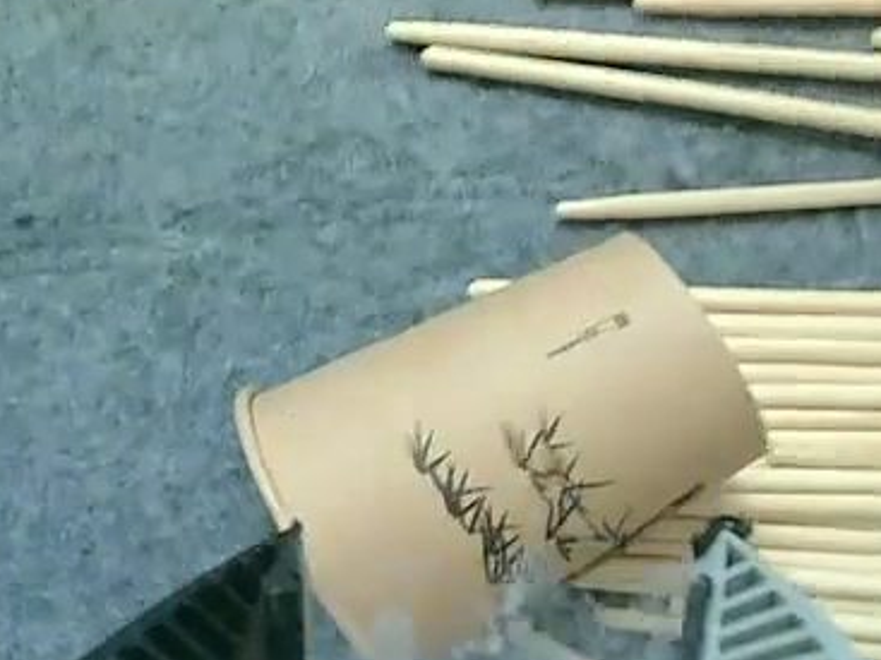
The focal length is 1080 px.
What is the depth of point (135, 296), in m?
0.277
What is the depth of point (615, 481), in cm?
19.6
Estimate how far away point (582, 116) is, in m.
0.259
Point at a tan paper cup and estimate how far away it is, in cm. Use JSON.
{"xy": [514, 433], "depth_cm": 19.5}
